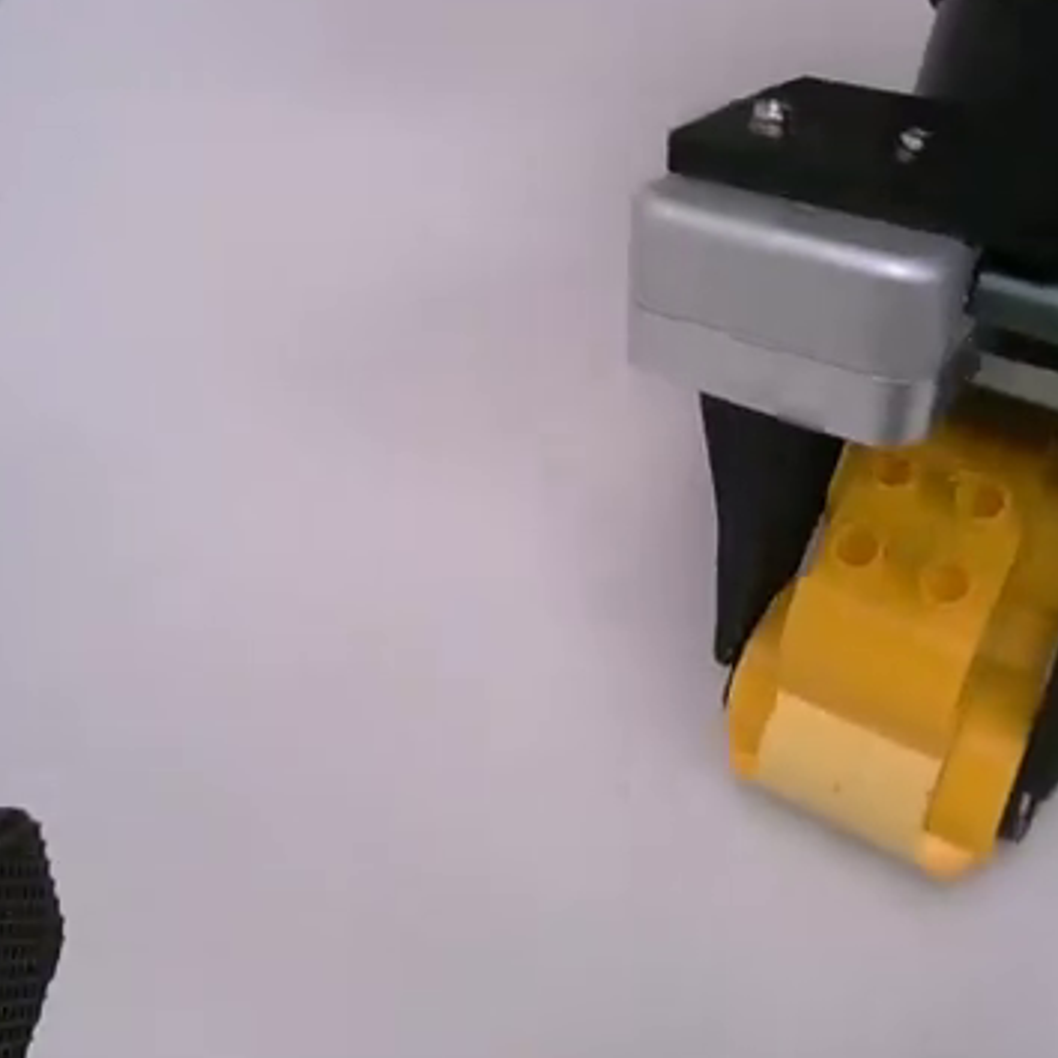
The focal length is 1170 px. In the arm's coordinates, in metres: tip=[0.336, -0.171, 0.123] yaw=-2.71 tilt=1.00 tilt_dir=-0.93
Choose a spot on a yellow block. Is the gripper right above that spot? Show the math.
Yellow block: pixel (889, 685)
Spot straight below the gripper: (860, 998)
Offset right in the image ≈ 0.016 m
Offset up in the image ≈ 0.047 m
Image right, in the arm's axes = (cos(yaw), sin(yaw)) = (cos(-2.71), sin(-2.71)) = (-0.908, -0.418)
Image up, in the arm's axes = (-sin(yaw), cos(yaw)) = (0.418, -0.908)
Move = offset right × image right + offset up × image up = 0.016 × (-0.908, -0.418) + 0.047 × (0.418, -0.908) = (0.005, -0.049) m
Target = tip + move = (0.336, -0.171) + (0.005, -0.049) = (0.341, -0.220) m
Length of the move = √(0.005² + (-0.049)²) = 0.049 m
Lined up (within 0.02 m)? 0.049 ≥ 0.02, so no
